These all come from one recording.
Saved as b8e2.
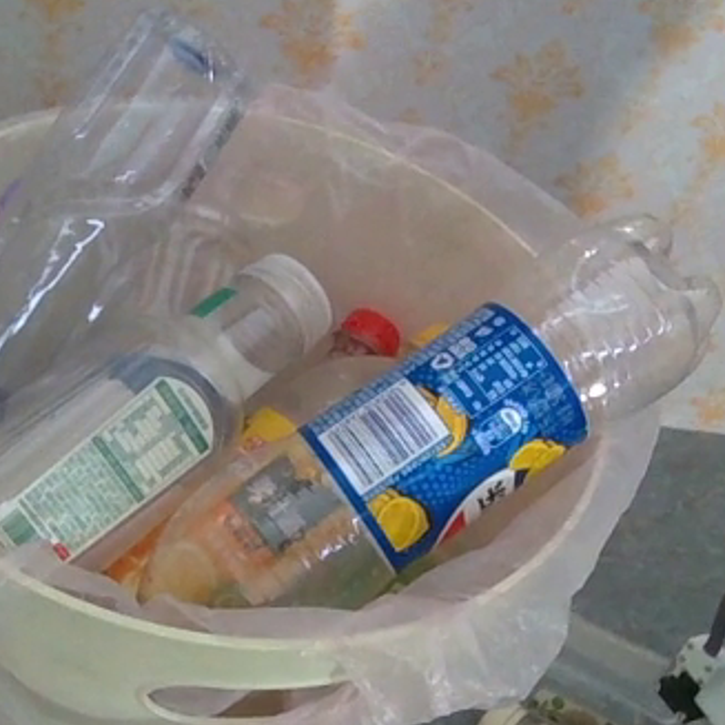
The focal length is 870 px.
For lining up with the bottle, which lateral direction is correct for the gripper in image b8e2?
right
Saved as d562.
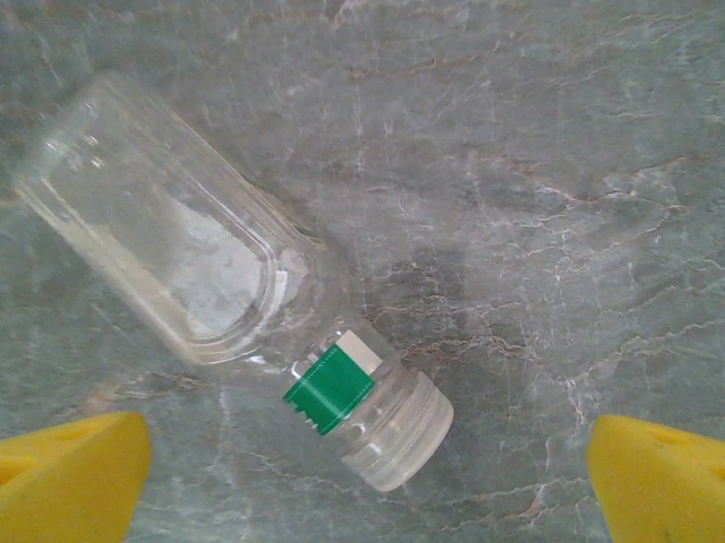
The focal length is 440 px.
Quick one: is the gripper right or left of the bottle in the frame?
right
